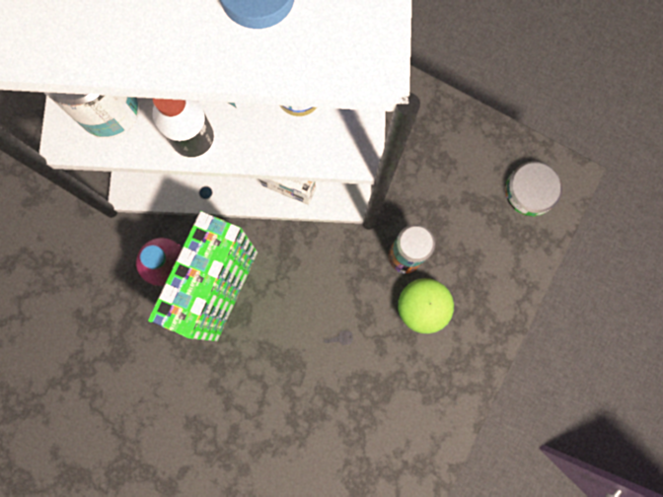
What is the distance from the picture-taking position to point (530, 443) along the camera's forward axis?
5.109 ft

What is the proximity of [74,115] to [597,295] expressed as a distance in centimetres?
138.5

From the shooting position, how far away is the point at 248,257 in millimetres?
927

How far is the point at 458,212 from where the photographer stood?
1.00m

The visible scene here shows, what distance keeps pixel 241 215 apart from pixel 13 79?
1.603 feet

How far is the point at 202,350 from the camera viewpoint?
963 mm

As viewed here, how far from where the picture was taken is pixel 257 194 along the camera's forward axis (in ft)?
3.24

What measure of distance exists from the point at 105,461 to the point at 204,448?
0.480 ft

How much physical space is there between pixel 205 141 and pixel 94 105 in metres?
0.12

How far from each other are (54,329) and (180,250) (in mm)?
256

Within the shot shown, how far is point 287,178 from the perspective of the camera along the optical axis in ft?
2.49

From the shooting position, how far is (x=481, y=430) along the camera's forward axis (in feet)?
5.12

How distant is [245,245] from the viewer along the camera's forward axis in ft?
2.84

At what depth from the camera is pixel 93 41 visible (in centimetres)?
52.0

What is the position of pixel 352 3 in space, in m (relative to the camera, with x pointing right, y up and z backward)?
(0.018, 0.209, -0.529)

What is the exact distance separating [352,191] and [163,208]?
0.976 feet

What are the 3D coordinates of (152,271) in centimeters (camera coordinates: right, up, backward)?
(-24.4, -3.2, -85.8)

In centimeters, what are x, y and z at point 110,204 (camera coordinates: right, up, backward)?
(-33.7, 6.7, -96.2)
